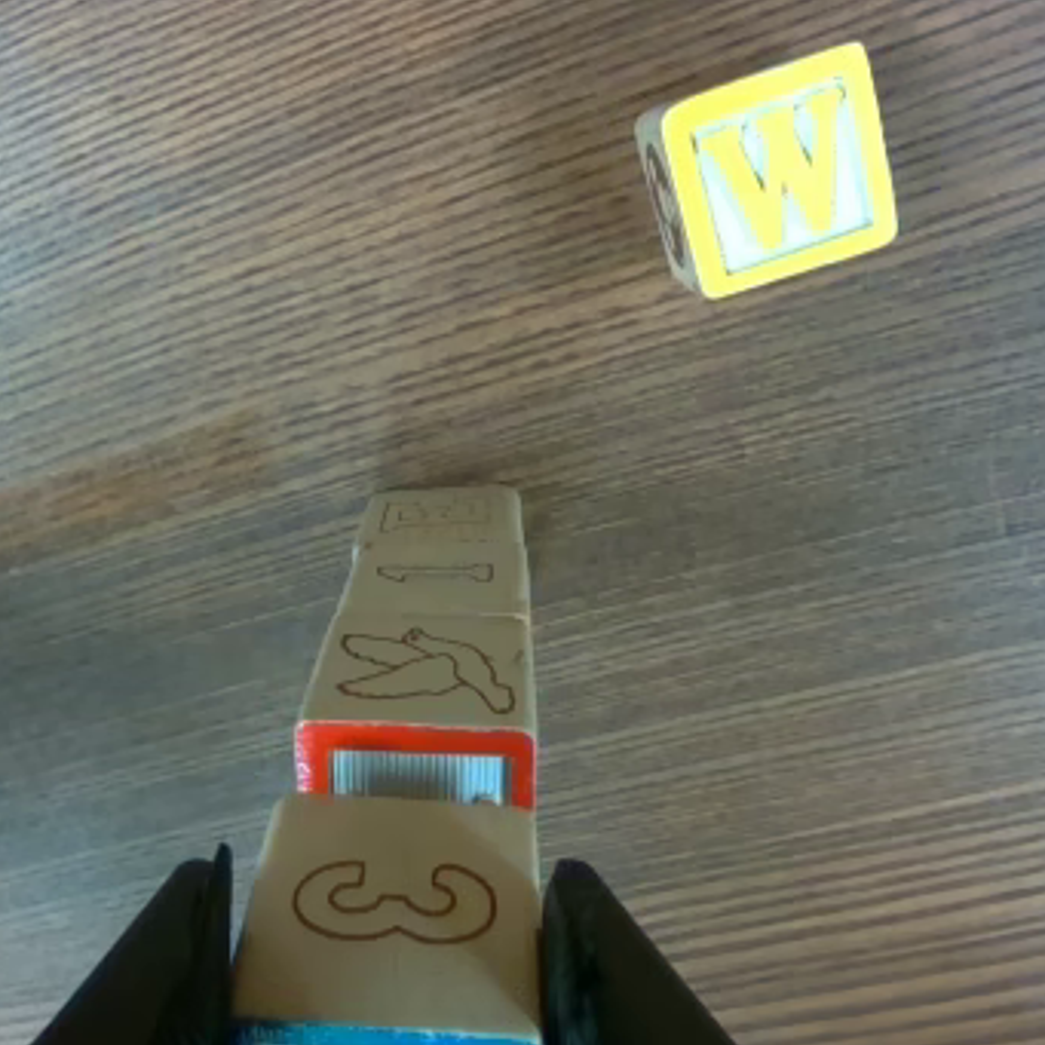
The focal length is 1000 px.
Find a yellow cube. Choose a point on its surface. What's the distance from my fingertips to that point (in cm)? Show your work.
Where the fingertips would meet: at (389, 911), depth ≈ 9.5 cm
Yellow cube: at (764, 148), depth ≈ 14.7 cm
Forward = object depth - fingertip depth = 14.7 - 9.5 = 5.2 cm
Right of the fingertips ≈ 5.6 cm
Down from the fingertips ≈ -9.4 cm
Straight-line distance = √(forward² + right² + down²) = √(5.2² + 5.6² + (-9.4)²) = 12.1 cm
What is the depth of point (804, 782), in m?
0.221
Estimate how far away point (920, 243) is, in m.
0.178
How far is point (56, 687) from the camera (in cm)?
23.2
